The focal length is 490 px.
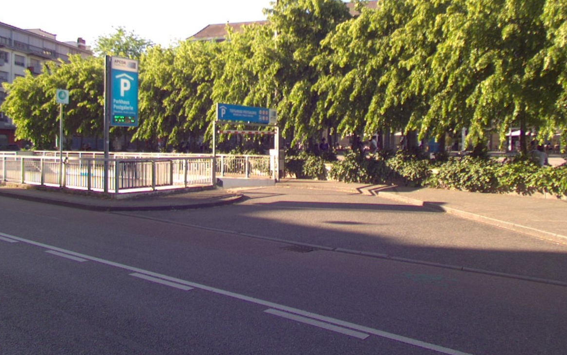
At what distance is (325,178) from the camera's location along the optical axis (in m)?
20.2

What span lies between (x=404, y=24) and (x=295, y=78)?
493cm

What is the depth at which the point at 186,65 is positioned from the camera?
27712 millimetres

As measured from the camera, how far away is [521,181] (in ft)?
46.7

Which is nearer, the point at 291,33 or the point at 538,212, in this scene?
the point at 538,212

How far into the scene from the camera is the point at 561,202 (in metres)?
12.9

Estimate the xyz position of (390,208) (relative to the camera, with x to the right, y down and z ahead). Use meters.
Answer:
(2.62, 0.71, 12.49)

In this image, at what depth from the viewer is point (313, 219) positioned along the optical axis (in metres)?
10.9

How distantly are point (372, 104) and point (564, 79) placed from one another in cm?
556

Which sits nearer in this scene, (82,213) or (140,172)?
(82,213)

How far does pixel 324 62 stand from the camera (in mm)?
18218

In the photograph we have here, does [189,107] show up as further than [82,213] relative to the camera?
Yes

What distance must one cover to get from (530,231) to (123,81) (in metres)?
10.8

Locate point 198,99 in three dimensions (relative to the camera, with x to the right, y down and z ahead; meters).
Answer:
(-4.64, -4.10, 26.05)

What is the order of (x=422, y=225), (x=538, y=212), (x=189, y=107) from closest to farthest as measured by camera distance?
(x=422, y=225), (x=538, y=212), (x=189, y=107)

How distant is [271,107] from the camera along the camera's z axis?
68.1 feet

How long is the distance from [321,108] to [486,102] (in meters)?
6.46

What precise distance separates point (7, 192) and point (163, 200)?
603cm

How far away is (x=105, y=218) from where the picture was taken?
420 inches

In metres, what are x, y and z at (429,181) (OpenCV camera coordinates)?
(4.60, 0.10, 16.19)

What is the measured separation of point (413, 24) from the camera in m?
15.2

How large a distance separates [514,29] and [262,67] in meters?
9.63

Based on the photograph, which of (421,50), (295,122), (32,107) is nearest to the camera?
(421,50)
